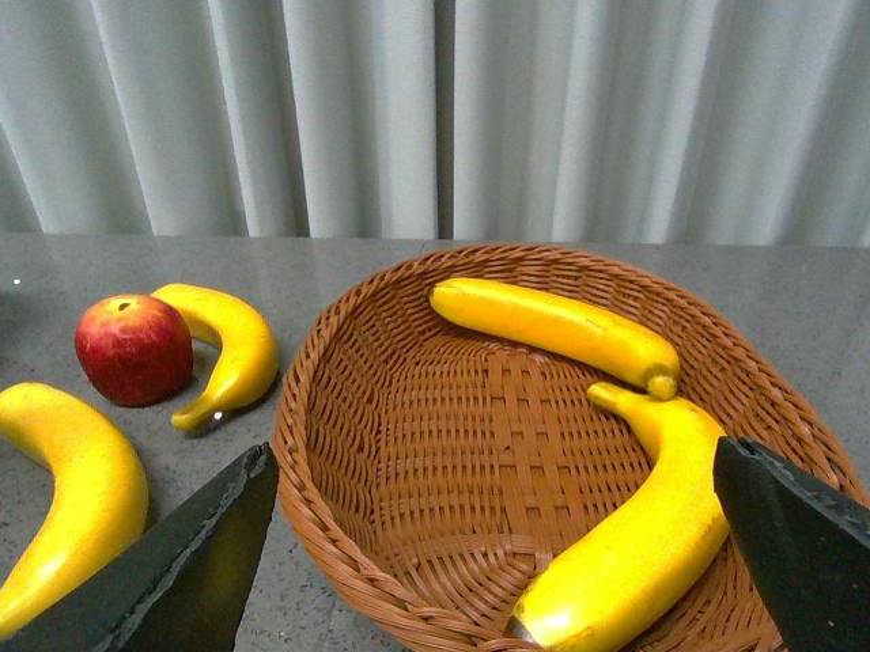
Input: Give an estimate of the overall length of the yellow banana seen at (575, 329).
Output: about 17.6 cm
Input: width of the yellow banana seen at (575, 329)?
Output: about 3.7 cm
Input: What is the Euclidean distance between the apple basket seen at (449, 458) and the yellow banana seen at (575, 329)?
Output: about 12.7 cm
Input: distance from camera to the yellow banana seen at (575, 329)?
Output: about 36.2 cm
